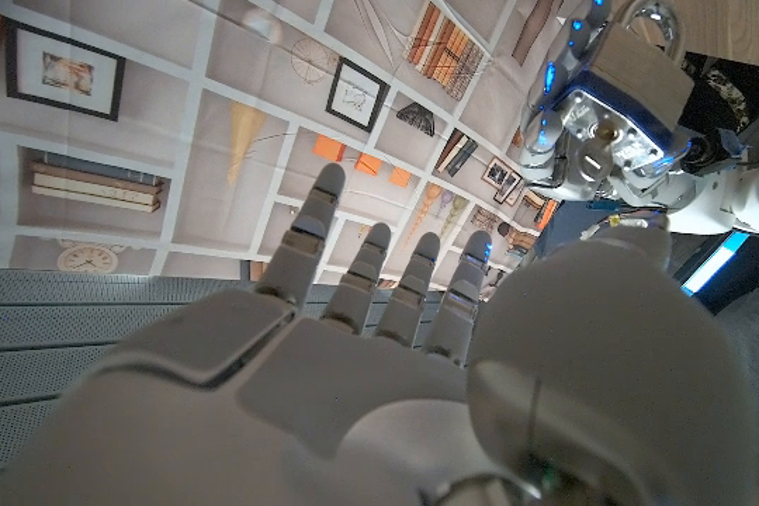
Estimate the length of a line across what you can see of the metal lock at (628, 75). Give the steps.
Physical span ≈ 4.6 cm
Opposite edges: (591, 51), (682, 110)
Span in the image = √((682 − 591)² + (110 − 51)²) = 108 px
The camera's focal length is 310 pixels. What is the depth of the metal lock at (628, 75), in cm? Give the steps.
Depth = focal length × physical span ÷ span in the image = 310 × 4.6 ÷ 108 = 13.2 cm
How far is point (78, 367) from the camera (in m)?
1.06
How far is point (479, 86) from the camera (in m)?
0.75
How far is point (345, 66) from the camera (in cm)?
59.3
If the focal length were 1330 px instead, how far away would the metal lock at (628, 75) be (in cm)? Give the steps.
Depth = focal length × physical span ÷ span in the image = 1330 × 4.6 ÷ 108 = 56.6 cm
